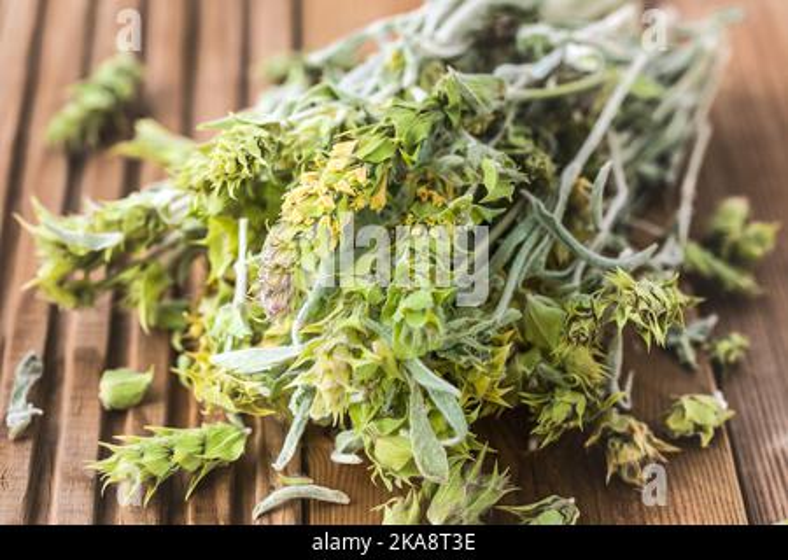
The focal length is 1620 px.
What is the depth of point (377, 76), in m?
0.537
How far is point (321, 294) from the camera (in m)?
0.457
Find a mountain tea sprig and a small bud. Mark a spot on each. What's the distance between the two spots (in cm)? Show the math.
Mountain tea sprig: pixel (168, 457), depth ≈ 48.0 cm
Small bud: pixel (697, 417), depth ≈ 51.0 cm
Offset across the image ≈ 16.3 cm
Depth offset = 51.0 − 48.0 = 3.0 cm
Total distance = √(offset across the image² + depth offset²) = √(16.3² + 3.0²) = 16.6 cm
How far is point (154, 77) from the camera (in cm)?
63.1
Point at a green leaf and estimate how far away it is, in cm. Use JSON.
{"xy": [426, 441], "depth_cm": 44.8}
